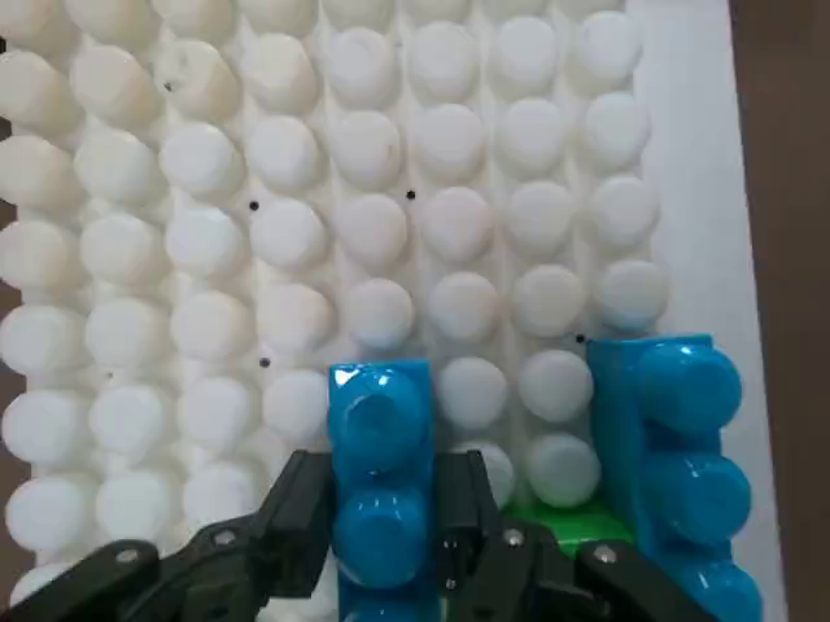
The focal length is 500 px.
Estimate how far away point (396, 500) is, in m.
0.12
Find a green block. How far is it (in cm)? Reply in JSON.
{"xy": [586, 524], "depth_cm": 17.4}
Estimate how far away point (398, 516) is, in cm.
11.9
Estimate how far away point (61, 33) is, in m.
0.19
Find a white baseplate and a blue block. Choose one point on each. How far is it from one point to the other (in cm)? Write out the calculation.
White baseplate: at (261, 206), depth ~ 19.4 cm
Blue block: at (667, 391), depth ~ 14.9 cm
Difference in the image plane ~ 15.0 cm
Depth difference = 19.4 - 14.9 = 4.5 cm
Total distance = sqrt(difference in the image plane**2 + depth difference**2) = sqrt(15.0**2 + 4.5**2) = 15.7 cm
